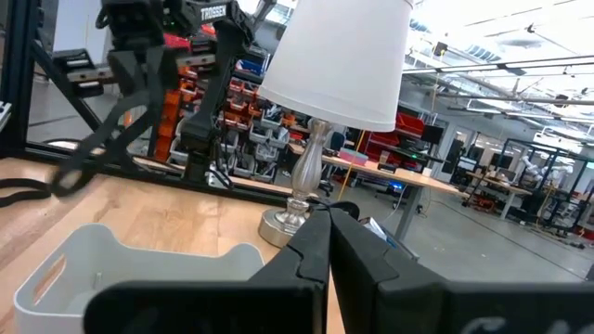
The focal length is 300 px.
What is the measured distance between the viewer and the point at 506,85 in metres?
4.529

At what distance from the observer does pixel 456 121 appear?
4.834 m

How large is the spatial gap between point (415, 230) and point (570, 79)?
3.444 m

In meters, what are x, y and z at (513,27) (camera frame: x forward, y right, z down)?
(3.954, 2.852, -1.858)

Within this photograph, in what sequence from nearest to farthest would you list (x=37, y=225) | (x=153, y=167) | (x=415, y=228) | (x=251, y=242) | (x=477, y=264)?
(x=37, y=225) < (x=251, y=242) < (x=153, y=167) < (x=477, y=264) < (x=415, y=228)

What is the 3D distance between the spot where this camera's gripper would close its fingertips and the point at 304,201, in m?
0.455

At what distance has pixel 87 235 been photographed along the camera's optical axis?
291mm

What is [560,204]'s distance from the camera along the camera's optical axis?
14.367ft

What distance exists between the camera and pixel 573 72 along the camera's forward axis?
13.722ft

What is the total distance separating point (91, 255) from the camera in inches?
11.80

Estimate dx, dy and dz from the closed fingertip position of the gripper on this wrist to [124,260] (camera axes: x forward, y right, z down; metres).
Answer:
(0.206, -0.194, 0.079)

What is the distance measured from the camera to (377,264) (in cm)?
6.5

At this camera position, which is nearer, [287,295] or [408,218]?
[287,295]

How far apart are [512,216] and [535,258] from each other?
1.450 meters

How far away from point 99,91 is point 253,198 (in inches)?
15.19

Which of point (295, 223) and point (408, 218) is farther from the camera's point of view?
point (408, 218)

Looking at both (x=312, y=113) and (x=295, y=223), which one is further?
(x=295, y=223)

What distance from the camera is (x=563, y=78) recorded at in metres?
4.278

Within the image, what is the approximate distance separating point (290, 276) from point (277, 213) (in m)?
0.522

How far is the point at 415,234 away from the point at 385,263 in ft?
10.675

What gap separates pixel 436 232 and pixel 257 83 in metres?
2.559

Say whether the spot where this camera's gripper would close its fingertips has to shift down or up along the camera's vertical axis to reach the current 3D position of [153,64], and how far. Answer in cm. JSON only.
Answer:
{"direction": "up", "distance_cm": 13.7}

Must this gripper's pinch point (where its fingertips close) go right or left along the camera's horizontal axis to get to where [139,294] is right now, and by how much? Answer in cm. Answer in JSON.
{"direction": "left", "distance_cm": 2.9}

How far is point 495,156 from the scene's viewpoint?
469.5cm

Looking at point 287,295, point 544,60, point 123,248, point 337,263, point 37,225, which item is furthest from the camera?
point 544,60

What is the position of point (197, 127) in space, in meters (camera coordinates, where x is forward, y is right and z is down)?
(0.666, -0.224, -0.089)

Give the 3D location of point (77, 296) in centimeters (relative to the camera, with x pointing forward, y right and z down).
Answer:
(29.3, -21.7, 12.7)
